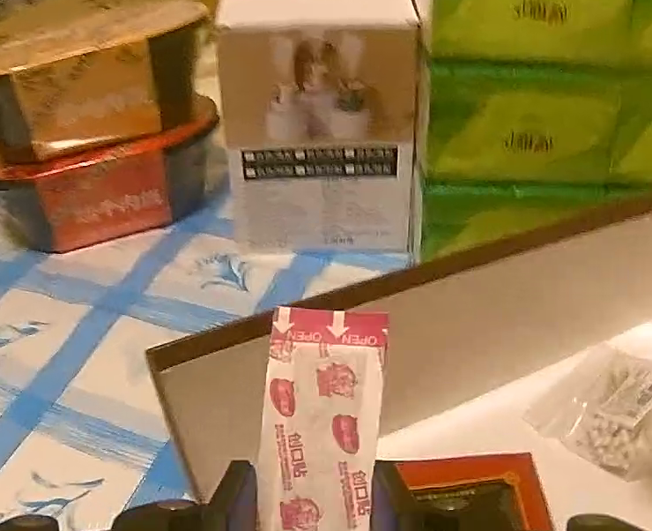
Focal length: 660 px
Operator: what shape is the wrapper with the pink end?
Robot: It's a long, narrow rectangle.
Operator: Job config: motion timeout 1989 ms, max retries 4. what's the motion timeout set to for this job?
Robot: The motion timeout is 1989 ms.
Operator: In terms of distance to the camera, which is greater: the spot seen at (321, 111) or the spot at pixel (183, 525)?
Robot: spot seen at (321, 111)
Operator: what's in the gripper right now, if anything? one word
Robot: Bandage
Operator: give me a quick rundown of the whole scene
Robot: A table with a blue and white checked cloth has two stacked tubs, a white and tan carton and a pile of green packs at the back. In front is an open box with a pale inside, holding a red-edged dark item and a clear bag of small pale pieces. A gripper is at the bottom edge, with a pink and white wrapper upright in front of the box.
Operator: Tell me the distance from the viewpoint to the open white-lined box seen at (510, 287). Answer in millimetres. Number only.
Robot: 338
